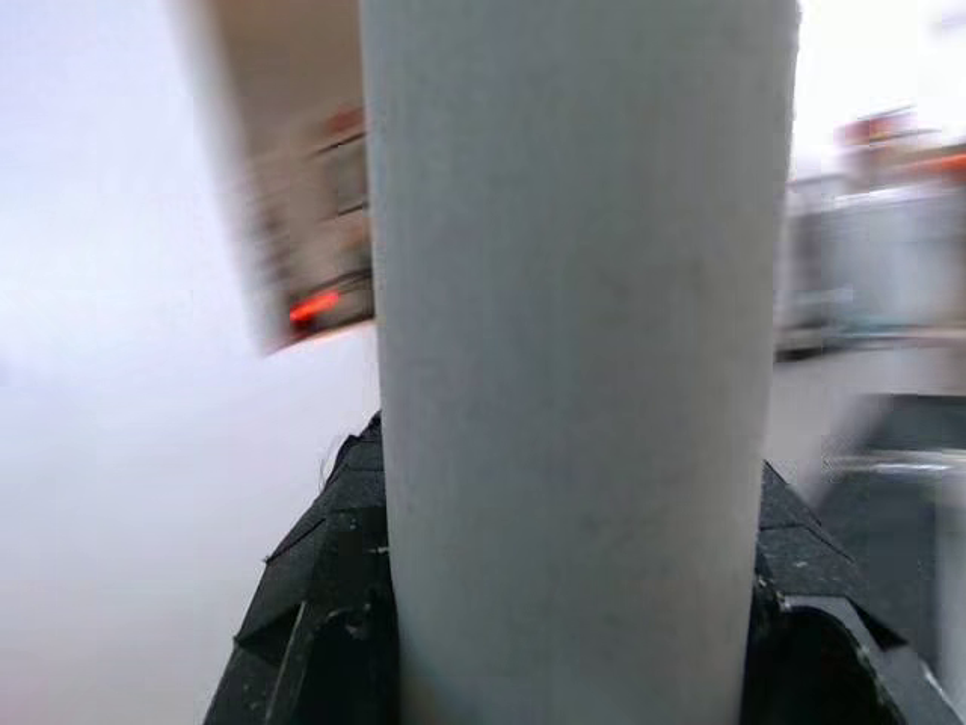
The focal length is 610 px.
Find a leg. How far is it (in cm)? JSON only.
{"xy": [581, 348], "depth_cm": 5.3}
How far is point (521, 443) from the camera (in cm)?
5.4
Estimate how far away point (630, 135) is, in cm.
5.1
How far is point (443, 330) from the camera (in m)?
0.06
